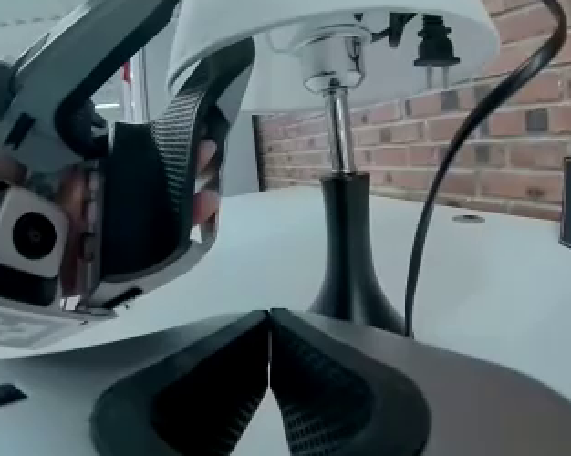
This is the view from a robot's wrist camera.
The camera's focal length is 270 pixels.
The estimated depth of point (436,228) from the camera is 45 cm.
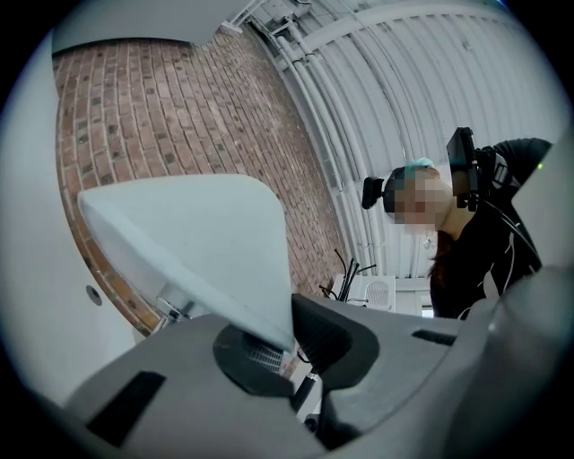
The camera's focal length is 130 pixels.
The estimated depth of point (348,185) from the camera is 137 cm.
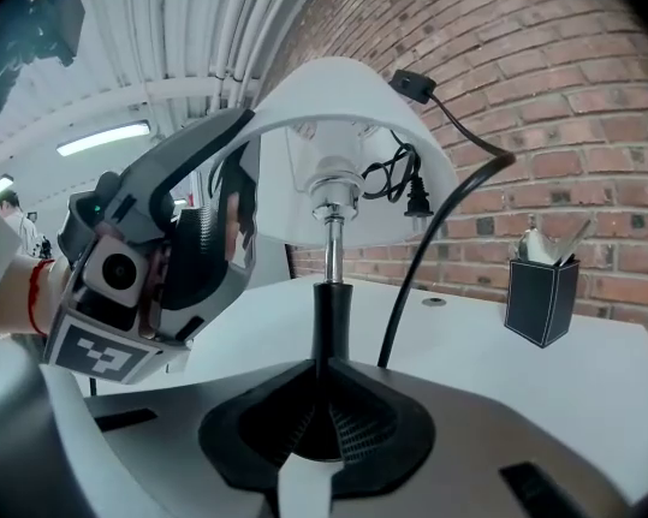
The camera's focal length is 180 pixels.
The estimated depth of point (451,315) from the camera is 33 cm.
